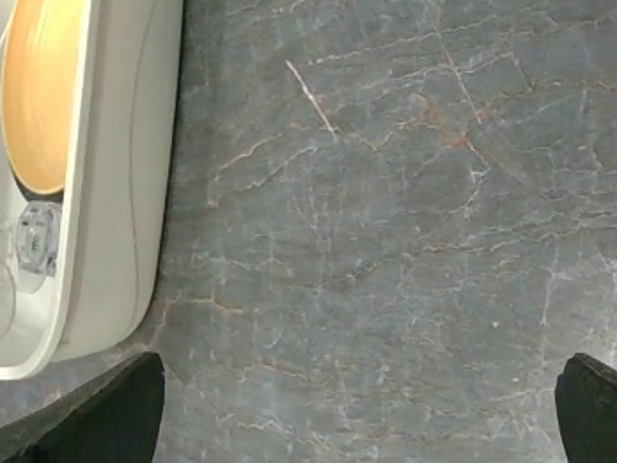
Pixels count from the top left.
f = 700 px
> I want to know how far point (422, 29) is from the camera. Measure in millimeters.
approx. 350 mm
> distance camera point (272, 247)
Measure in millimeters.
approx. 407 mm
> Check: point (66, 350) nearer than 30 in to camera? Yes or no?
yes
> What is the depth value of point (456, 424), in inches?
approx. 12.0 in
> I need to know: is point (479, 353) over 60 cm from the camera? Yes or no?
no
